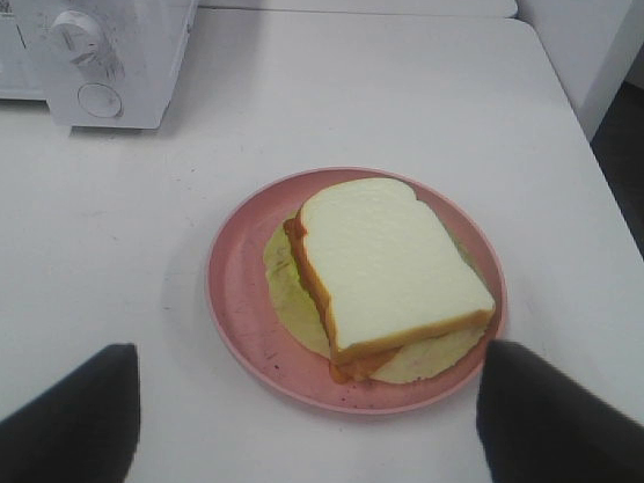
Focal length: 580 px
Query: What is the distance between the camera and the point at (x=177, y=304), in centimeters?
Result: 41.7
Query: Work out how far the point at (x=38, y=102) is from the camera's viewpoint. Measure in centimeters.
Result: 55.2
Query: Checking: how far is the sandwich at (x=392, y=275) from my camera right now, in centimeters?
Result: 37.6
